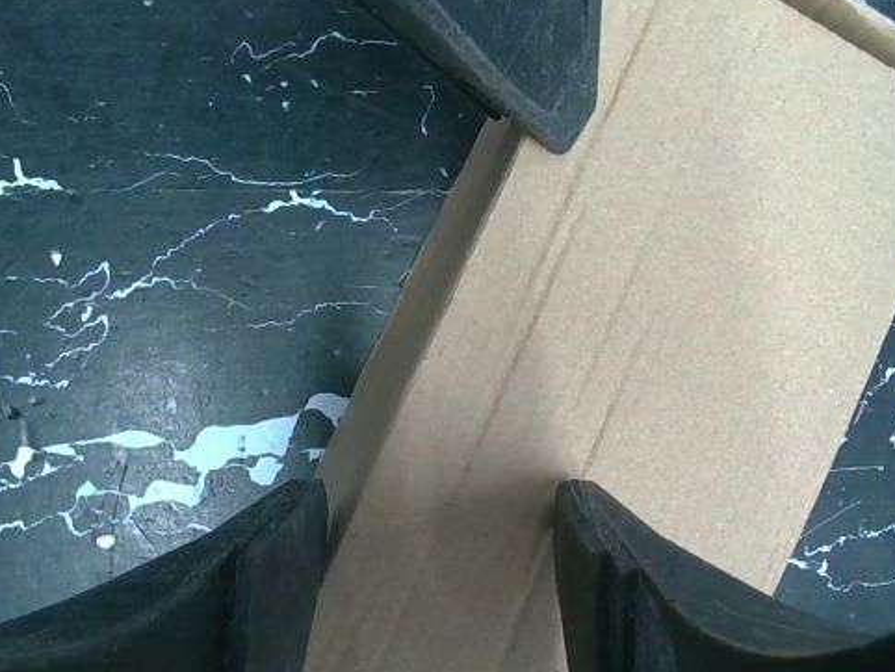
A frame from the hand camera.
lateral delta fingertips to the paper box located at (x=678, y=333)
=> Relative to the jaws, the side-to-side position of the paper box located at (x=678, y=333) is 5.1 centimetres right.
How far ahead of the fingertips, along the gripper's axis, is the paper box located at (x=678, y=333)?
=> The along-axis distance from the fingertips to the paper box located at (x=678, y=333) works out to 2.7 centimetres.
